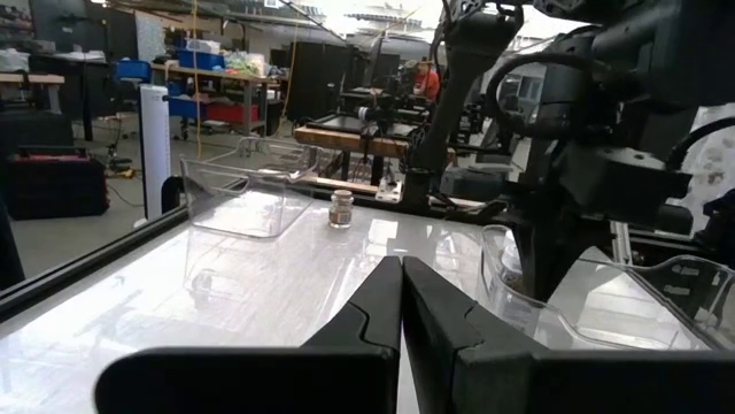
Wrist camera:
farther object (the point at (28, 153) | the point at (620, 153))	point at (28, 153)
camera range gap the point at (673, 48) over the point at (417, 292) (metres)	0.11
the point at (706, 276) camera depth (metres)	0.70
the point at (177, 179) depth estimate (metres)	0.65
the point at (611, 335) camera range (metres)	0.43
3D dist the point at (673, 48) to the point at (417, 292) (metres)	0.21
